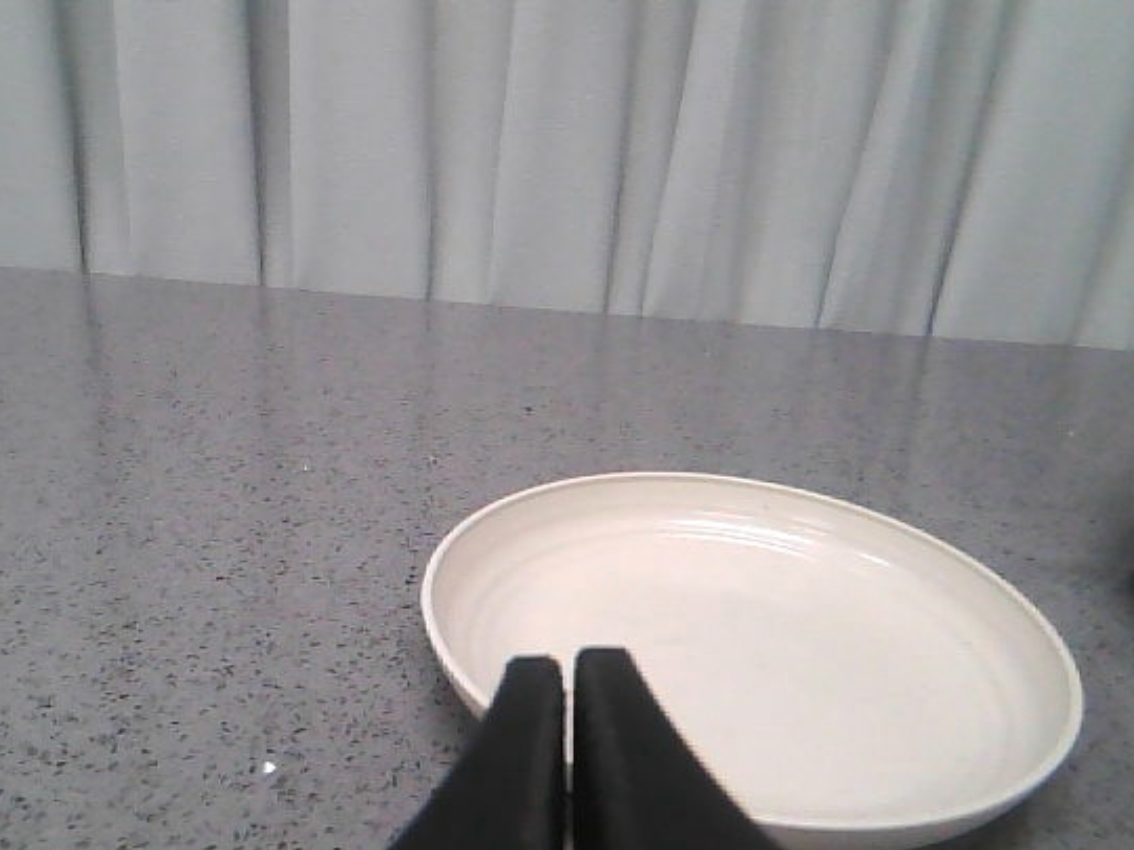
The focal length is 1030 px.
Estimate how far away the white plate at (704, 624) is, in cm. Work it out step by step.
Actual size ≈ 19.3 cm
Edge pixels: (464, 520), (1047, 773)
Size in the image = √((1047 − 464)² + (773 − 520)²) = 636 px
Distance = focal length × actual size ÷ size in the image = 1030 × 19.3 ÷ 636 = 31.3 cm
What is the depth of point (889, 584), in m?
0.37
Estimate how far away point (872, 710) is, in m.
0.31
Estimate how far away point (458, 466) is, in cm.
47.8
